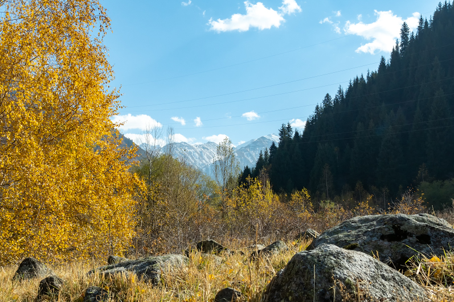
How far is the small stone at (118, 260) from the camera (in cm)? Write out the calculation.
Opposite edges: (107, 259), (128, 259)
Actual size ≈ 33.6 cm
Apparent size = 128 − 107 = 21 px
Focal length ≈ 310 px
Distance from the camera = focal length × actual size / apparent size = 310 × 33.6 / 21 = 496.0 cm
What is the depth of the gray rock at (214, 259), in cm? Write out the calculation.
Opposite edges: (201, 253), (221, 263)
Actual size ≈ 31.3 cm
Apparent size = √((221 − 201)² + (263 − 253)²) = 22 px
Distance from the camera = focal length × actual size / apparent size = 310 × 31.3 / 22 = 441.0 cm
